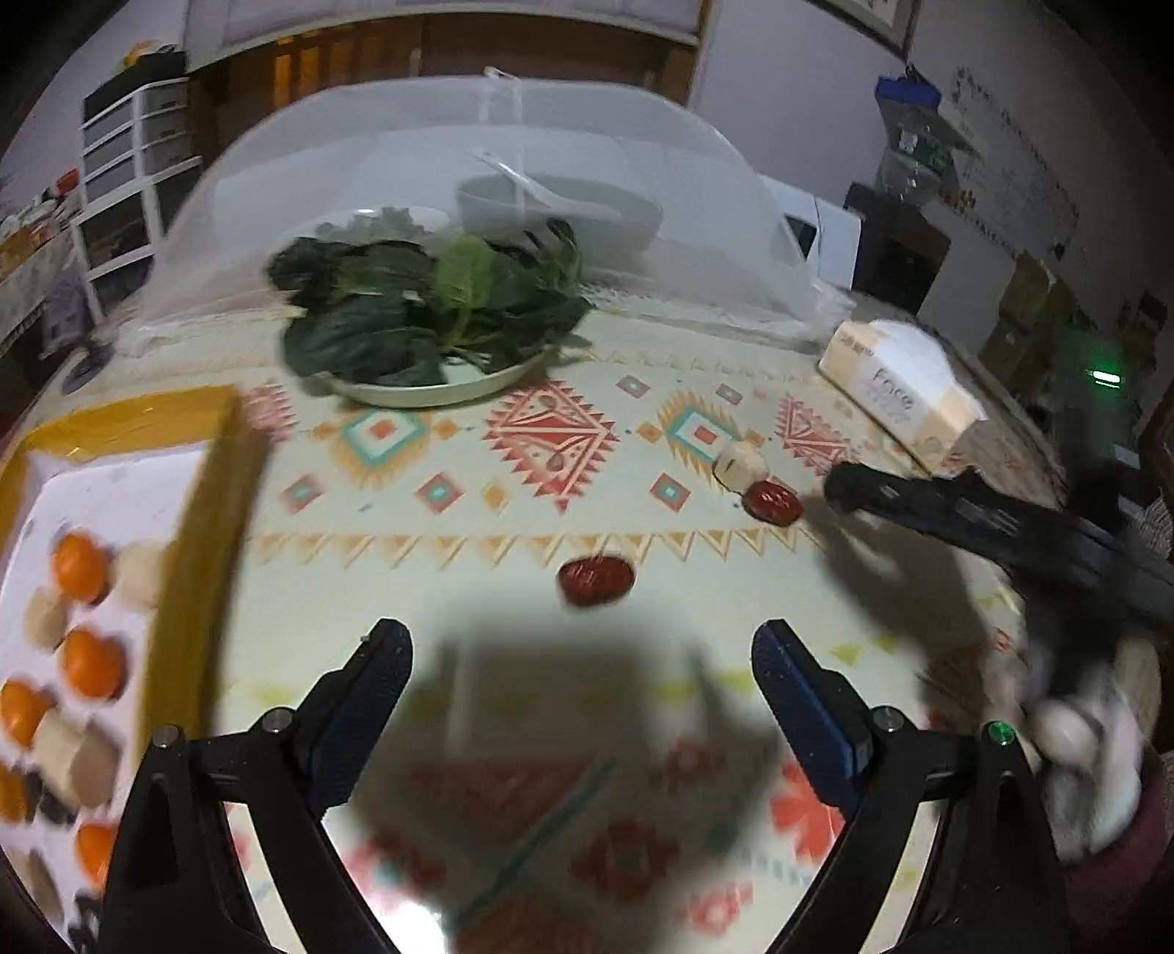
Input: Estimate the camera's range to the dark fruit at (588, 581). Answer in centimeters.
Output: Approximately 16.7 centimeters.
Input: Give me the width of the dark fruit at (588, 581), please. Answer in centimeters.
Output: Approximately 1.9 centimeters.
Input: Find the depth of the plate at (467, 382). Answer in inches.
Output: Approximately 8.9 inches.
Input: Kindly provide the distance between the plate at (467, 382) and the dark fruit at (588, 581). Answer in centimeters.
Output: Approximately 12.7 centimeters.
